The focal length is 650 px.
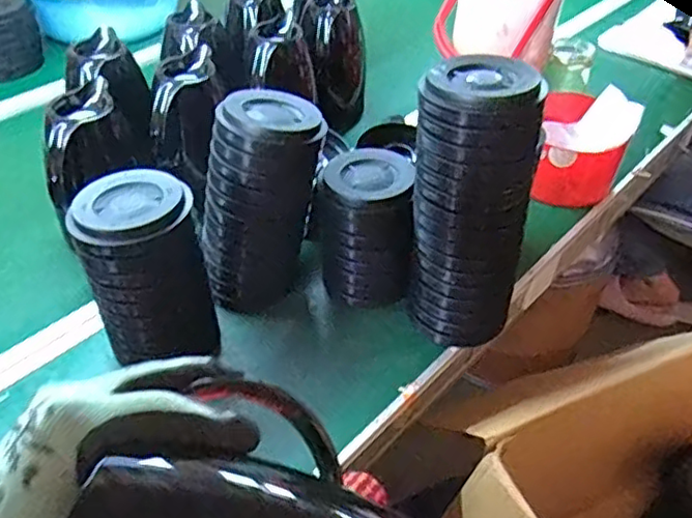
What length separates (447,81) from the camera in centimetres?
63.5

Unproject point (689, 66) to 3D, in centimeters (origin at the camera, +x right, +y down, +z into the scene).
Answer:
(73.2, -40.9, 137.7)

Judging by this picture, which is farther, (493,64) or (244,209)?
(244,209)

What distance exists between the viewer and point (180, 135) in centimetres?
92.1

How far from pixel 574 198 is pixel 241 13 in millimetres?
625

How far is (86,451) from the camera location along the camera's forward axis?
28.1cm

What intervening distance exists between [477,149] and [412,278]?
211 millimetres

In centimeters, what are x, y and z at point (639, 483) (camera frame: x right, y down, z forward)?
(46.5, 35.5, 102.4)

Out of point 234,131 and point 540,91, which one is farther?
point 234,131

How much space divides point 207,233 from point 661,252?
130.9 centimetres

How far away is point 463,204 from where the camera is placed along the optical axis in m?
0.685

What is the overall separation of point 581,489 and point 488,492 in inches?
15.82

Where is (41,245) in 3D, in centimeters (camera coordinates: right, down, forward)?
(-42.8, -2.0, 90.9)

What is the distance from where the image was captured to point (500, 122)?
0.628m

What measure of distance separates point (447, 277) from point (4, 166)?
0.720 metres

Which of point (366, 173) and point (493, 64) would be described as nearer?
point (493, 64)

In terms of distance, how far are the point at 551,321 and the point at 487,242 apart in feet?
2.992

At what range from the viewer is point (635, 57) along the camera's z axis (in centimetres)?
141.3

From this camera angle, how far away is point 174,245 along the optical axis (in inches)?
26.27

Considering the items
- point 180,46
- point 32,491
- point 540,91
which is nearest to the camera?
point 32,491

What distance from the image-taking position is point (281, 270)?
82.1cm

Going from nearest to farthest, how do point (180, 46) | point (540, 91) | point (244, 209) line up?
point (540, 91) < point (244, 209) < point (180, 46)

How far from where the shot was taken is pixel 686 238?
57.73 inches
